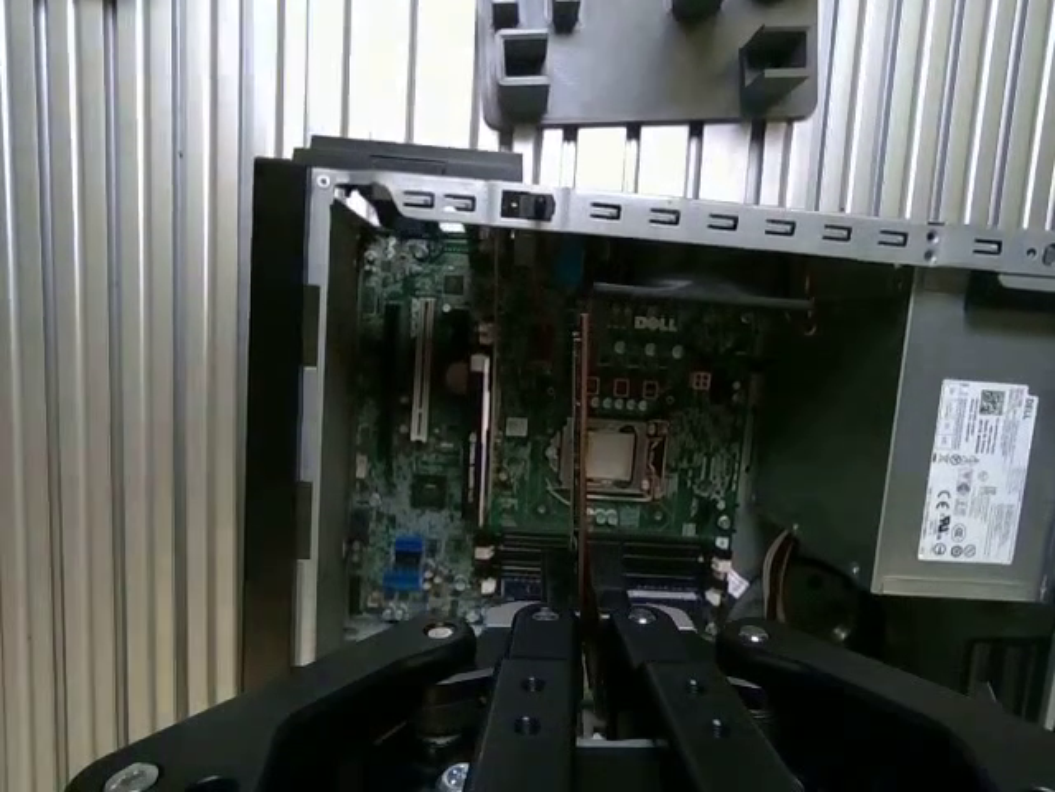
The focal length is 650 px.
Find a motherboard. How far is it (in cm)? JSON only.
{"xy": [485, 438], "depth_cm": 33.9}
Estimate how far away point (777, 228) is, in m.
0.24
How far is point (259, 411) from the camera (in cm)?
24.8
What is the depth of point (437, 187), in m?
0.24
